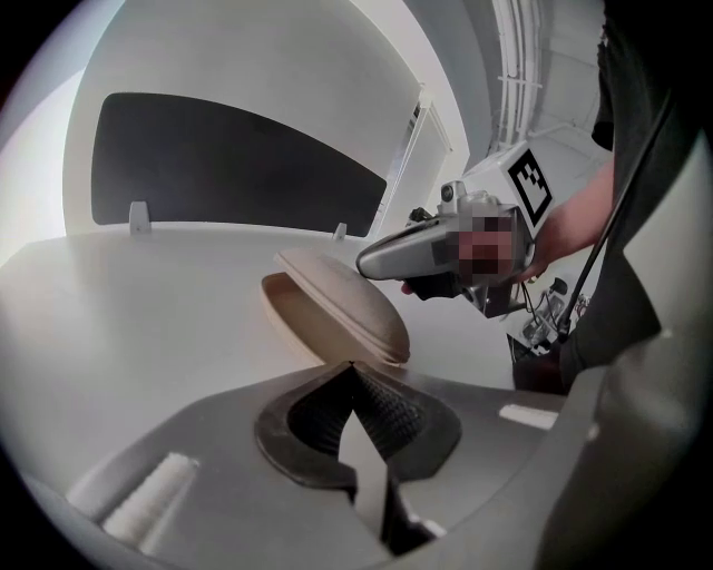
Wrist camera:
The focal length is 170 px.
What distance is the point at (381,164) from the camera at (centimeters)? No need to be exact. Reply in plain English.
The camera sees the point at (381,164) at a depth of 79cm.
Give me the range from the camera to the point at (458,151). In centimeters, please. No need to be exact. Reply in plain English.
The point at (458,151) is at a depth of 127cm.
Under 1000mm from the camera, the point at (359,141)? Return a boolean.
True
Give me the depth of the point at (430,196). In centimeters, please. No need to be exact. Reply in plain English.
Along the camera's viewing axis, the point at (430,196) is 151cm out.
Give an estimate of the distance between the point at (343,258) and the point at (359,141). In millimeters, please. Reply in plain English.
The Euclidean distance from the point at (343,258) to the point at (359,141) measures 608mm.
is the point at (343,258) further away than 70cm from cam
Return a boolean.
False
